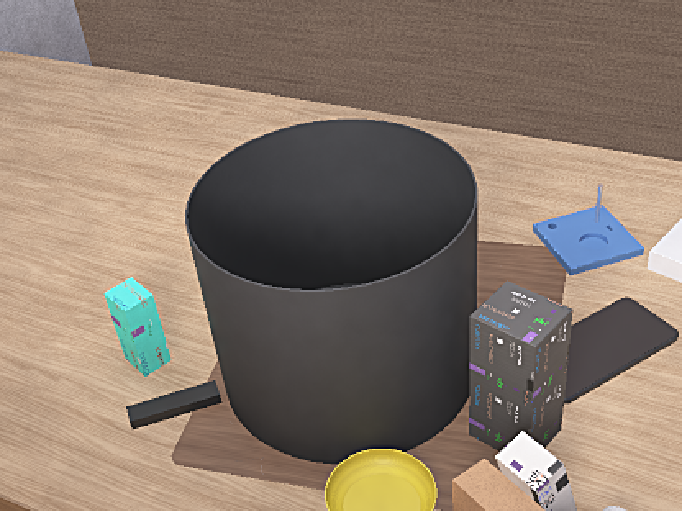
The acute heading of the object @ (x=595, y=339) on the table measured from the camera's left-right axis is 33°.
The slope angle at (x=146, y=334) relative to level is 90°.
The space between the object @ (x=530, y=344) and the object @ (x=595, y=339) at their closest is 25 mm.
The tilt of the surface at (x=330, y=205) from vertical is 0°.
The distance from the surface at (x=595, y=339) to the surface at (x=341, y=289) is 326 mm.
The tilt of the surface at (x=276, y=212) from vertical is 0°.
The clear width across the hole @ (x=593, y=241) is 29 mm.
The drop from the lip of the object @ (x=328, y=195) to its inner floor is 202 mm.
